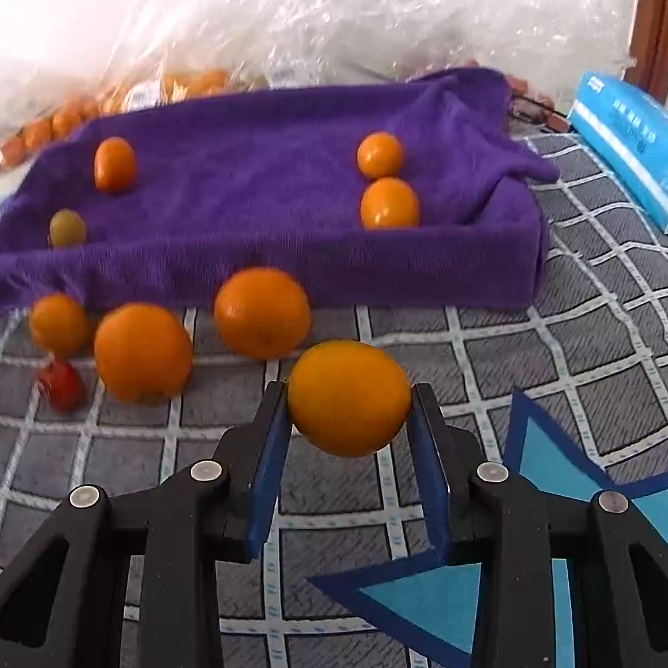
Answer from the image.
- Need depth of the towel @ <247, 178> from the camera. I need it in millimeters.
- Depth: 266 mm.
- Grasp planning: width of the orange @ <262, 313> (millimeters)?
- I'd put it at 40 mm.
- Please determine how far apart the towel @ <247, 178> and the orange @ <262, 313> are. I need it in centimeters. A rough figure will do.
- 14 cm
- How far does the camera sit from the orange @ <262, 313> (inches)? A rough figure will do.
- Depth: 6 in.
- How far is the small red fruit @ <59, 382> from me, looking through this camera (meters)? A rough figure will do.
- 0.15 m from the camera.
